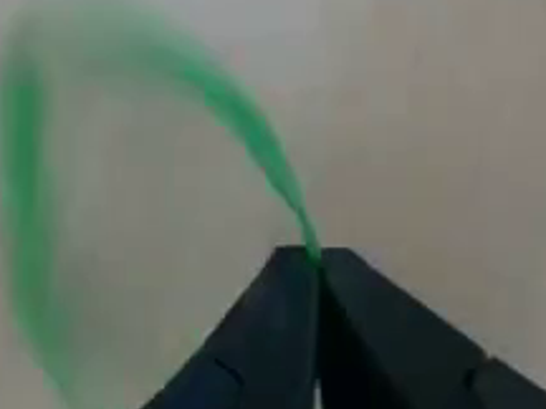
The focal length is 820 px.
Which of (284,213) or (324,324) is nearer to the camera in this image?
(324,324)

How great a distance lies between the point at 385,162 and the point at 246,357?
0.062 meters

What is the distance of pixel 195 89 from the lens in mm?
126

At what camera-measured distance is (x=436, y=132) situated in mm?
131

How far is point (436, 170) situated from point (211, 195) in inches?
1.41

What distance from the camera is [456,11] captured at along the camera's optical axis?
131mm

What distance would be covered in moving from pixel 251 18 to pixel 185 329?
49 millimetres

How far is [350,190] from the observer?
13.0 cm

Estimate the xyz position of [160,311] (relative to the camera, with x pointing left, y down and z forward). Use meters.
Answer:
(0.018, 0.016, 0.127)

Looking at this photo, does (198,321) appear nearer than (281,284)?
No

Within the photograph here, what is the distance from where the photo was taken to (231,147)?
0.127 m

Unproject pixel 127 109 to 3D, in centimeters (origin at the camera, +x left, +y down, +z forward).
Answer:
(2.3, -1.5, 12.5)

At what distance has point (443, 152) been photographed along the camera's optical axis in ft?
0.431

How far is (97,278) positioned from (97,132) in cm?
2.3

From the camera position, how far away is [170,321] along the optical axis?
0.417 feet

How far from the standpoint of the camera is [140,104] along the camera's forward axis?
12.5cm
